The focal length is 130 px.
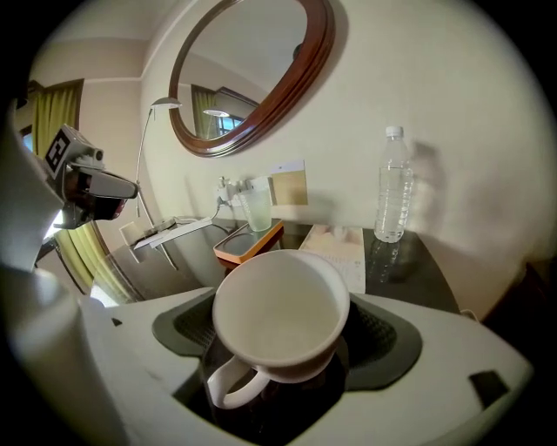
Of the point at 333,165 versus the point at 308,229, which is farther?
the point at 308,229

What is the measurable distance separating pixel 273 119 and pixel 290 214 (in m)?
0.267

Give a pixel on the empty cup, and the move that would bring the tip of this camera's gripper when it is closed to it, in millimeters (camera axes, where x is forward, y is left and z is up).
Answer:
[278,318], offset (-35, -6, -4)

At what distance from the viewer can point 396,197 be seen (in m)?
0.197

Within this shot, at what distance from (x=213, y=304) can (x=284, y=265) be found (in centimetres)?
5.3

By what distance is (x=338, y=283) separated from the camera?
0.070 m

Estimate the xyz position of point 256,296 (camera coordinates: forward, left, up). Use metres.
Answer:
(0.080, 0.016, -0.047)

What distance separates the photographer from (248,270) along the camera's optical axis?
9.1cm

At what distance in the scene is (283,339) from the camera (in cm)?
6.0

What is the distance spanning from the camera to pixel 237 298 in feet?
0.245

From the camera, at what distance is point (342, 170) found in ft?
0.922

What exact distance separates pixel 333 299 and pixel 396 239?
0.260 meters

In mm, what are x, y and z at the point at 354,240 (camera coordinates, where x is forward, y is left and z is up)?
(234, -143, -29)

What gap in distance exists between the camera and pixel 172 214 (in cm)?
85.2

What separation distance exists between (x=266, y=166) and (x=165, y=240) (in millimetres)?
463

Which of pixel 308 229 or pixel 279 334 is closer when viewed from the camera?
pixel 279 334

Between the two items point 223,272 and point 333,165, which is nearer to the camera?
point 223,272

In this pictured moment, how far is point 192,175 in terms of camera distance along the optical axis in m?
0.549
